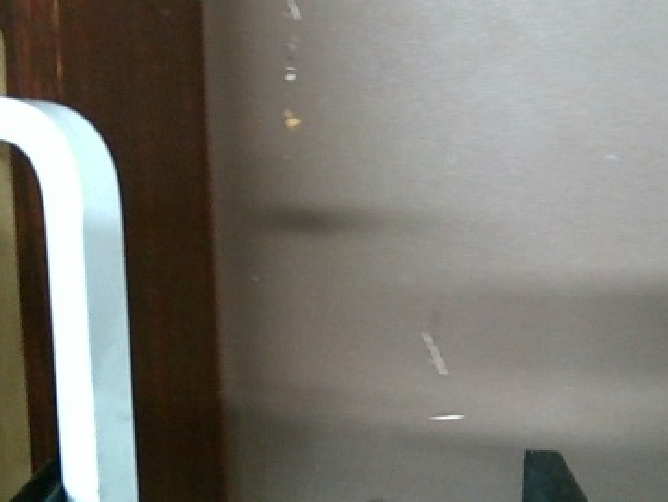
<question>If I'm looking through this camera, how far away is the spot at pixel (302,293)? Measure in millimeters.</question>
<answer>approx. 284 mm</answer>
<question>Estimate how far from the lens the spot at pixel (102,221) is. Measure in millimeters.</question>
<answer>approx. 127 mm</answer>
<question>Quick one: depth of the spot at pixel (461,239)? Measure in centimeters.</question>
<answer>approx. 26.1 cm</answer>
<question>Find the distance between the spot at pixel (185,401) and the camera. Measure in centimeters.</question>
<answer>approx. 26.6 cm</answer>
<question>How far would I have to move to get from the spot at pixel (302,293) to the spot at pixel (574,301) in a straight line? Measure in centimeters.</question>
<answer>approx. 10.2 cm</answer>
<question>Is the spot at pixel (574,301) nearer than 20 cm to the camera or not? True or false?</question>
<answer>false</answer>
